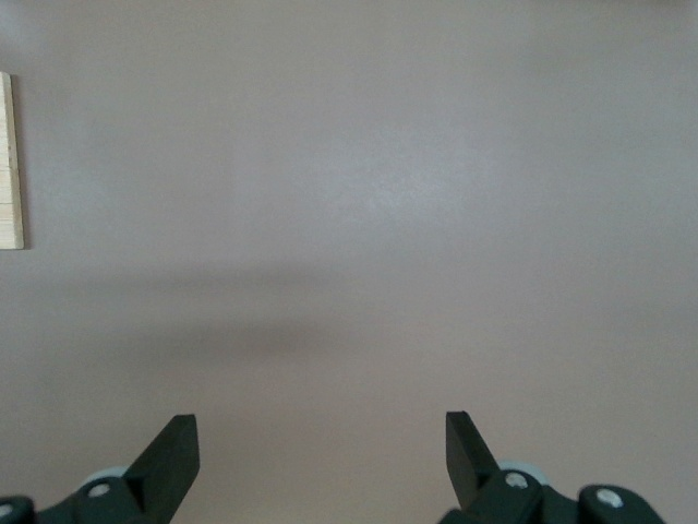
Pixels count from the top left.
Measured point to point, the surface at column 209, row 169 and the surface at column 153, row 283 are 18.6 cm apart.
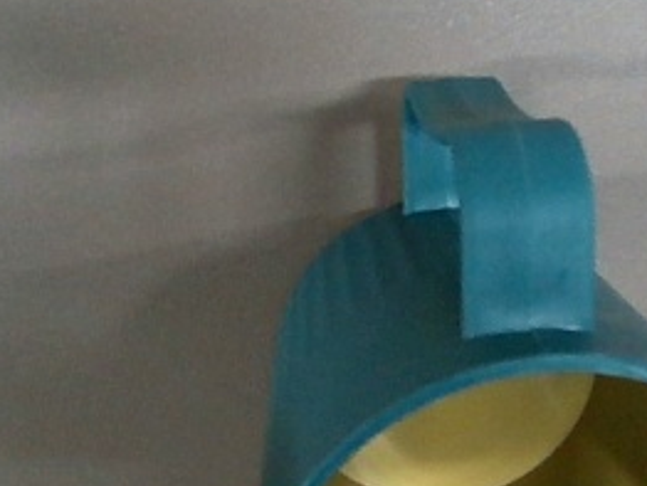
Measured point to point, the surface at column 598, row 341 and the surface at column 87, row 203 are 12.0 cm apart.
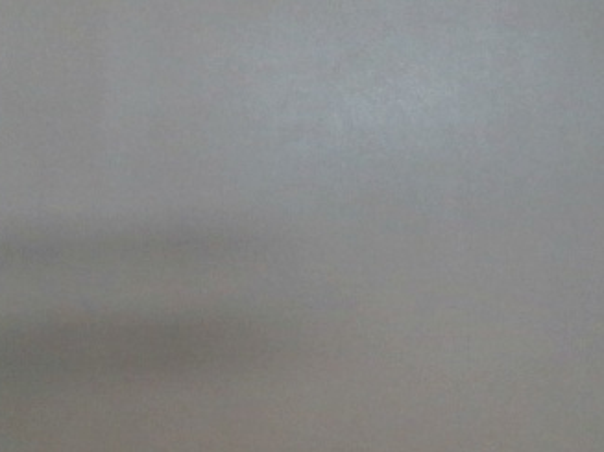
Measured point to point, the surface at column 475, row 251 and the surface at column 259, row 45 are 26.4 cm apart.
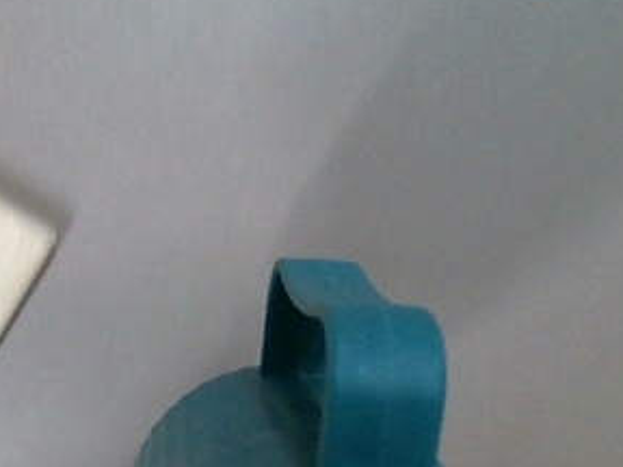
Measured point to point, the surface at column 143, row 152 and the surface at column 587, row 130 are 15.5 cm apart.
